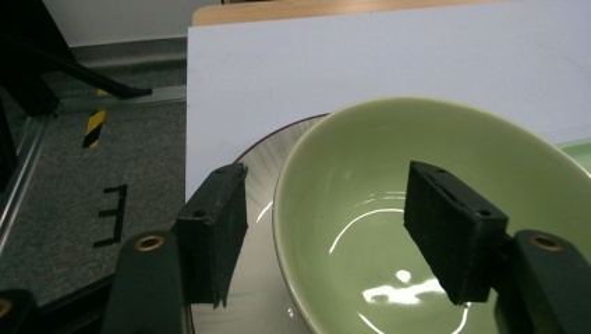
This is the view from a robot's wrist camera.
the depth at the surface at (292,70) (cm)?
26.4

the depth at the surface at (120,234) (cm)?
77.1

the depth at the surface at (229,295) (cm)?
14.3

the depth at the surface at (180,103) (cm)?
107.2

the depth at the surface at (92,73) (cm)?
97.4

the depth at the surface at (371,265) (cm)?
15.6

